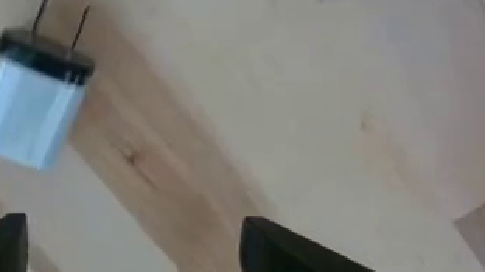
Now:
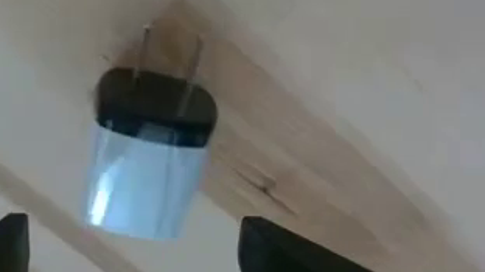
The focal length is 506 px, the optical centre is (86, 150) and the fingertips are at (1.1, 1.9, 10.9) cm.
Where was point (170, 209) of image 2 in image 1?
[45, 137]
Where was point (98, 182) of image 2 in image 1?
out of view
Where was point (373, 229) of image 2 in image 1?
[219, 211]
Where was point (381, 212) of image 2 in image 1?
[224, 194]
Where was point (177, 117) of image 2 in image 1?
[65, 59]
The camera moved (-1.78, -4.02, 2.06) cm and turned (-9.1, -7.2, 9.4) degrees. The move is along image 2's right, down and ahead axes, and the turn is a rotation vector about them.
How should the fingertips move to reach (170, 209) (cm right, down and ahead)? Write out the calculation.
Same point in image 1: (45, 137)
Lens distortion: small
Without the rotation = (45, 137) rotated by (9.1, 7.2, -9.4) degrees = (100, 58)
Parallax in y = 58 - 209 = -151 px
Pixels from centre = 58 - 150 = -92 px
Depth = (focal length · move down - pixels from centre · move ahead) / parallax = (506 · (-4.02) - (-92) · 2.06) / (-151) = (-2034.12 - (-189.52)) / (-151) = -1844.6 / (-151) = 12.2 cm
Right of the camera = (x - centre x) · depth / focal length = (170 - 86) · 12.2 / 506 = 2.0 cm
Down from the camera = (y - centre y) · depth / focal length = (209 - 150) · 12.2 / 506 = 1.4 cm
From the fingertips = (right, down, depth) - fingertips = (2.0, 1.4, 12.2) - (1.1, 1.9, 10.9) = (0.9, -0.5, 1.3) cm
Between the fingers? maybe
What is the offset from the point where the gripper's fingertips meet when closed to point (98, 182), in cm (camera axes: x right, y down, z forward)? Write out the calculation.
Same point in image 1: out of view, so can't triangulate
Depth by eye ≈ 12.2 cm
Right of the camera = (x - centre x) · depth / focal length = (98 - 86) · 12.2 / 506 = 0.3 cm
Down from the camera = (y - centre y) · depth / focal length = (182 - 150) · 12.2 / 506 = 0.8 cm
From the fingertips = (right, down, depth) - fingertips = (0.3, 0.8, 12.2) - (1.1, 1.9, 10.9) = (-0.8, -1.1, 1.3) cm
Between the fingers? no
